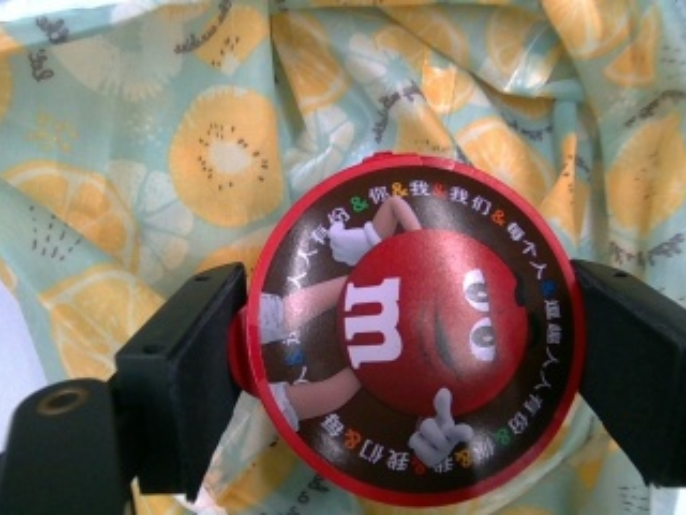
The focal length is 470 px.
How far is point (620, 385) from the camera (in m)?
0.079
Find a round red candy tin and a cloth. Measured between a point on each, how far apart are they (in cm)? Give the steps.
Round red candy tin: at (414, 329), depth ≈ 8.4 cm
Cloth: at (131, 125), depth ≈ 15.9 cm
Gap across the image ≈ 10.6 cm
Depth gap = 15.9 - 8.4 = 7.5 cm
Total distance = sqrt(gap across the image^2 + depth gap^2) = sqrt(10.6^2 + 7.5^2) = 13.0 cm
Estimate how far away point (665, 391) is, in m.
0.069
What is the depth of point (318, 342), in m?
0.084
